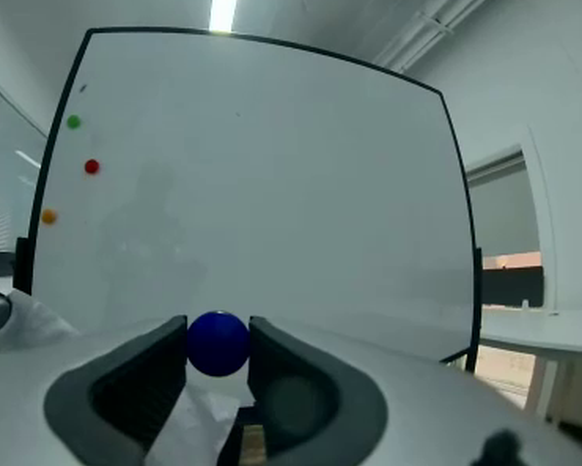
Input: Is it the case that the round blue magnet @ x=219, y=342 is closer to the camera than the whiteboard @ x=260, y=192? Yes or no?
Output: Yes
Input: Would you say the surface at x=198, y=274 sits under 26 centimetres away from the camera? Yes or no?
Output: No
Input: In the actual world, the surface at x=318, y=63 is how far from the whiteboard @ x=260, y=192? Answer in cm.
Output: Straight line: 41 centimetres.
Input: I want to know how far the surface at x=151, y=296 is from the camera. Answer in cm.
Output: Around 37 centimetres.
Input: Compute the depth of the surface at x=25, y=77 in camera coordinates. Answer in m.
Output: I'd estimate 0.98 metres.
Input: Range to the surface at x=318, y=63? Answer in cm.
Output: 57 centimetres, roughly.
